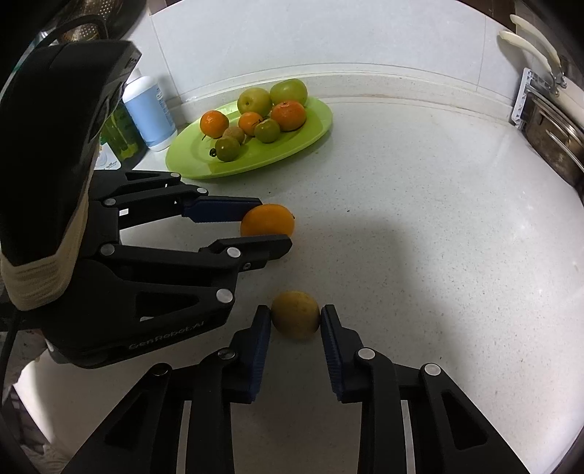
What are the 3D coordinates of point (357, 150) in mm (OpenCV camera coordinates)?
(68, -111, 223)

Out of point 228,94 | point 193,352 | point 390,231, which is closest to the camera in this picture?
point 193,352

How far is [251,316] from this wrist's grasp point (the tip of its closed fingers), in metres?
0.032

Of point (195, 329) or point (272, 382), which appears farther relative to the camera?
point (272, 382)

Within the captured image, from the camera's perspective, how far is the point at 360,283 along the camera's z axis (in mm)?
143

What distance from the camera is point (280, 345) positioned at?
12.8 centimetres

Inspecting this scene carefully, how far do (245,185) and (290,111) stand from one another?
0.109 meters

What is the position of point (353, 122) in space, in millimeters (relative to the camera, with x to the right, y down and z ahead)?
(79, -173, 261)

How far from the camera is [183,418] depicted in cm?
10.4

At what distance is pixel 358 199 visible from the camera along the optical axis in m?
0.183

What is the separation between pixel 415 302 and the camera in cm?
13.1

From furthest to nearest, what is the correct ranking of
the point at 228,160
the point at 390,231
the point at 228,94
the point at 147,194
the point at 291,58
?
the point at 228,94
the point at 291,58
the point at 228,160
the point at 390,231
the point at 147,194

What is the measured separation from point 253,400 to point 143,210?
0.380 feet

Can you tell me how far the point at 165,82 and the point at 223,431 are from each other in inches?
18.35

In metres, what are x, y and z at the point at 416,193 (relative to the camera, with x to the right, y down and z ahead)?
(0.111, -0.053, 0.181)

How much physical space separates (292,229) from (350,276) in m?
0.051

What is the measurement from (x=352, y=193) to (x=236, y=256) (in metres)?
0.124

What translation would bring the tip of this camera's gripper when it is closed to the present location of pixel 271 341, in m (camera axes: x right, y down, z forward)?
(-0.016, 0.019, 0.001)

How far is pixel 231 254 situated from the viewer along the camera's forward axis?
10.7 centimetres

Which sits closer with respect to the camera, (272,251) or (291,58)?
(272,251)

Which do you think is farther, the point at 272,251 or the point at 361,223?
the point at 361,223

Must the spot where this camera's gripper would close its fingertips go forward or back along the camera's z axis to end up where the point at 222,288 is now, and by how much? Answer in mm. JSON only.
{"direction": "back", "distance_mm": 40}

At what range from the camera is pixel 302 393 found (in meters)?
0.111

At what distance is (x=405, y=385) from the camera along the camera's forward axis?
0.201 feet

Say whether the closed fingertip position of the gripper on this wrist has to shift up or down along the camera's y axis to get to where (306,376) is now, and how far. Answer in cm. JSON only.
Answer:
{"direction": "down", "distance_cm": 3.7}

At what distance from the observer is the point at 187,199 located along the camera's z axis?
129 mm

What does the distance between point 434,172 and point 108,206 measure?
0.273 m
